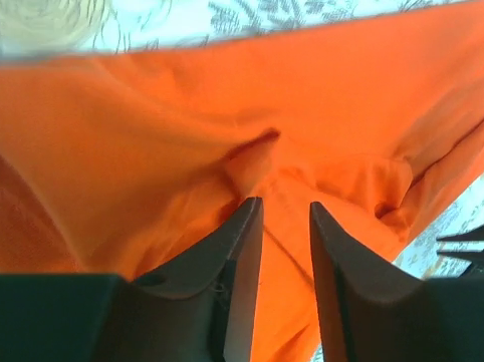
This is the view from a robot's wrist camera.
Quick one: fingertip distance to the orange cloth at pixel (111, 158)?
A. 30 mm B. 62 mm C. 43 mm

B

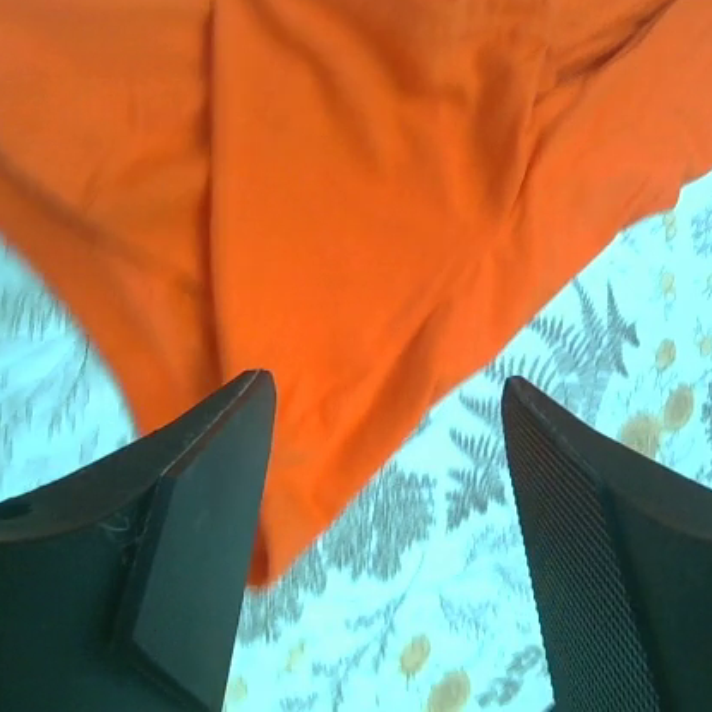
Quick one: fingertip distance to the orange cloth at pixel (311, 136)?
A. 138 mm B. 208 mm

A

